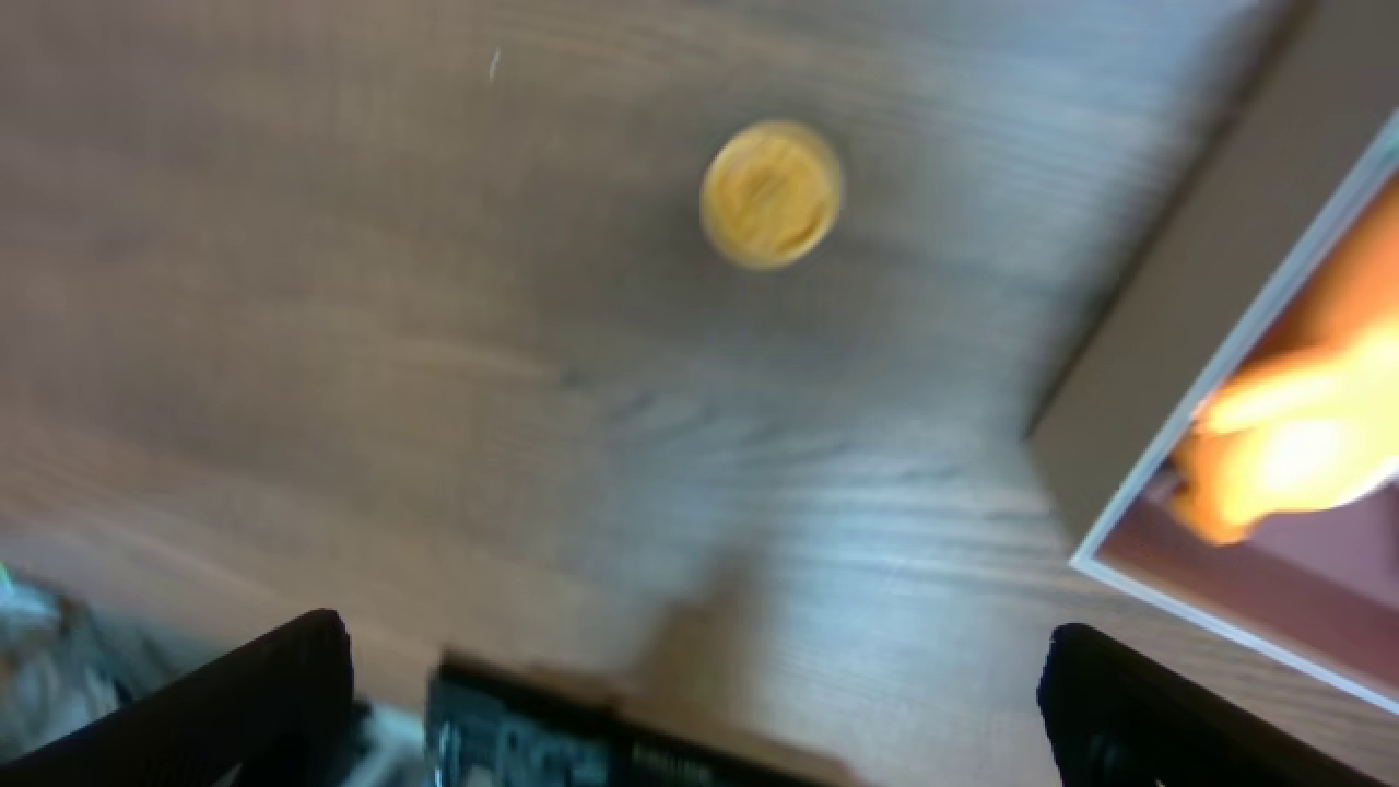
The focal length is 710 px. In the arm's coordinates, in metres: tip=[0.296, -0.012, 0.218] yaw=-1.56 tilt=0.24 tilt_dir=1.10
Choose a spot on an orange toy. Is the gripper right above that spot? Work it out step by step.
Orange toy: pixel (1290, 447)
Spot straight below the gripper: (815, 299)
Offset right in the image ~ 0.153 m
Offset up in the image ~ -0.023 m
Image right, in the arm's axes = (cos(yaw), sin(yaw)) = (cos(-1.56), sin(-1.56)) = (0.011, -1.000)
Image up, in the arm's axes = (-sin(yaw), cos(yaw)) = (1.000, 0.011)
Move = offset right * image right + offset up * image up = 0.153 * (0.011, -1.000) + (-0.023) * (1.000, 0.011) = (-0.021, -0.153) m
Target = tip + move = (0.296, -0.012) + (-0.021, -0.153) = (0.275, -0.165) m
Length of the move = sqrt((-0.021)**2 + (-0.153)**2) = 0.154 m
Lined up (within 0.02 m)? 0.154 >= 0.02, so no
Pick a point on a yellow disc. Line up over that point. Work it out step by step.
Yellow disc: pixel (770, 197)
Spot straight below the gripper: (815, 299)
Offset right in the image ~ -0.018 m
Offset up in the image ~ 0.044 m
Image right, in the arm's axes = (cos(yaw), sin(yaw)) = (cos(-1.56), sin(-1.56)) = (0.011, -1.000)
Image up, in the arm's axes = (-sin(yaw), cos(yaw)) = (1.000, 0.011)
Move = offset right * image right + offset up * image up = -0.018 * (0.011, -1.000) + 0.044 * (1.000, 0.011) = (0.044, 0.018) m
Target = tip + move = (0.296, -0.012) + (0.044, 0.018) = (0.340, 0.006) m
Length of the move = sqrt(0.044**2 + 0.018**2) = 0.048 m
Already lined up (within 0.02 m)? 0.048 >= 0.02, so no
